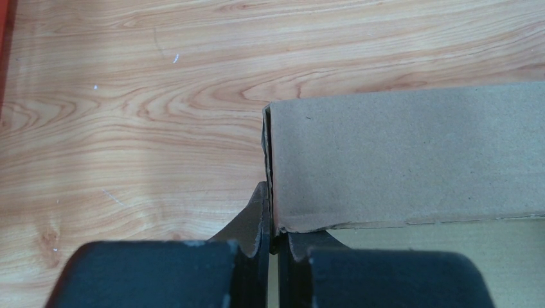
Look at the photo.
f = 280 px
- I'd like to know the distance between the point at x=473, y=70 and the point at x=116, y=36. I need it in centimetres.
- Straight line: 26.1cm.
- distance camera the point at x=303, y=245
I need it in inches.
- The camera is 2.9in from the point at x=303, y=245.
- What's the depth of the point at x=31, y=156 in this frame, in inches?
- The depth is 8.0in.
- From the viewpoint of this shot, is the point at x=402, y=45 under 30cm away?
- yes
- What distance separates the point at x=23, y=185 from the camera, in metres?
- Close to 0.200m.
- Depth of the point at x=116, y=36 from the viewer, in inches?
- 8.2in or so.
